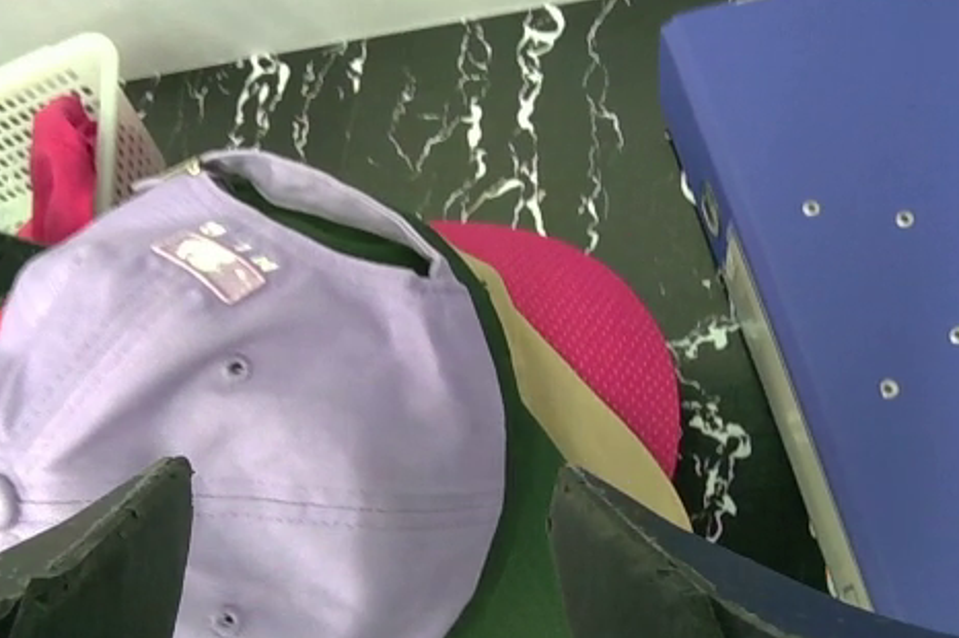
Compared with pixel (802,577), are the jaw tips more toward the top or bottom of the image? The jaw tips are nearer the top of the image than pixel (802,577).
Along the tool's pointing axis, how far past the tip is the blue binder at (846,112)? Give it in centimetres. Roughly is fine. Roughly 23 cm ahead of the tips.
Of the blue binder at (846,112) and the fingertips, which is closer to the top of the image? The blue binder at (846,112) is nearer the top of the image than the fingertips.
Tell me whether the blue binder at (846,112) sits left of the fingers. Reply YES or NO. NO.
